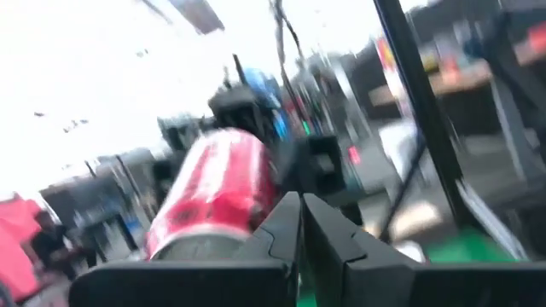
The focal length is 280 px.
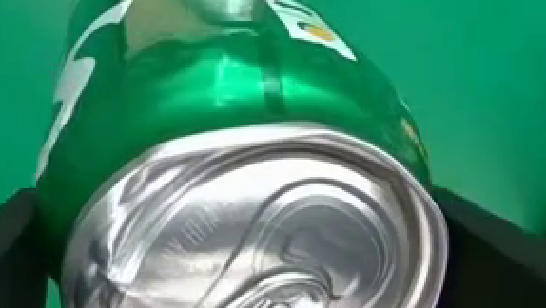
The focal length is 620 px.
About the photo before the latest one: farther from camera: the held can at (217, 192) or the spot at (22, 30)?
the spot at (22, 30)

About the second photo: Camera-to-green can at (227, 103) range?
approx. 0.08 m

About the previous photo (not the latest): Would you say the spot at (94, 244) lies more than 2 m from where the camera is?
yes

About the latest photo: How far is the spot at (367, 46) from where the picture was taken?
approx. 0.33 m

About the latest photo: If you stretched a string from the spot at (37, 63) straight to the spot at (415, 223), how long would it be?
approx. 0.29 m

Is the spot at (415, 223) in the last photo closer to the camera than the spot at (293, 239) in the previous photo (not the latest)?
no

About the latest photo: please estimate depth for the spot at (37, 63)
approx. 0.34 m

